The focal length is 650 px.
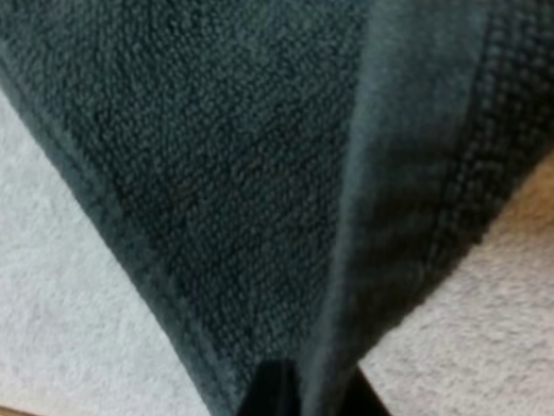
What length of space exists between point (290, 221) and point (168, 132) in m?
0.034

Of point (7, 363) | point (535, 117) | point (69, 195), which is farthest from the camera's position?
point (7, 363)

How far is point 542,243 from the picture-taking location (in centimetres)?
16.7

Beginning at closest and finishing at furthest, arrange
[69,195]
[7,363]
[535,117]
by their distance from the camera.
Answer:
[535,117] < [69,195] < [7,363]

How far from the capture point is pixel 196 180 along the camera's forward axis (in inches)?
5.68

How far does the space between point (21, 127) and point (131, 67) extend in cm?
6.0

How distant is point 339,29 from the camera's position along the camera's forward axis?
134mm

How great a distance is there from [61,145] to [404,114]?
0.250ft

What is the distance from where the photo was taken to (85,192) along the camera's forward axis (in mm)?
147

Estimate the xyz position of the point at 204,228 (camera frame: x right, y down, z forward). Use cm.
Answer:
(-1.6, 0.5, 14.5)

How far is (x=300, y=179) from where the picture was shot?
5.56 inches

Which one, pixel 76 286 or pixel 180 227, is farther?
pixel 76 286

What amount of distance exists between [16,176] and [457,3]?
5.40 inches

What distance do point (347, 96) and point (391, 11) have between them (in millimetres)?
19

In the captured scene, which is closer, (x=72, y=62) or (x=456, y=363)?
(x=72, y=62)

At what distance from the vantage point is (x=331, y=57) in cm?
13.6

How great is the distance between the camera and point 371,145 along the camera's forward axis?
132 mm

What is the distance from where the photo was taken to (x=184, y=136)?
0.471 feet

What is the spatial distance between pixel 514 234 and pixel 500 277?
22 millimetres

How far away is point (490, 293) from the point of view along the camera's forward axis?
7.32 inches

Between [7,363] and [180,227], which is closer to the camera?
[180,227]

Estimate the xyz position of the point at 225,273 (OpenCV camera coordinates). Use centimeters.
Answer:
(-1.1, 1.5, 14.4)

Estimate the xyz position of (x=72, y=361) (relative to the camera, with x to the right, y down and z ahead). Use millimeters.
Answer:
(-73, 55, 234)
